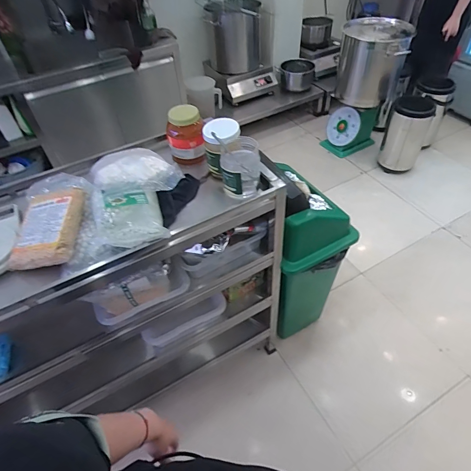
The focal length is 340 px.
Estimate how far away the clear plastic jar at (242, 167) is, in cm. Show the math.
Edges: (239, 136), (248, 197)
Real size ≈ 15.1 cm
Size in the image = √((248 − 239)² + (197 − 136)²) = 62 px
Depth = focal length × real size / size in the image = 340 × 15.1 / 62 = 82.8 cm
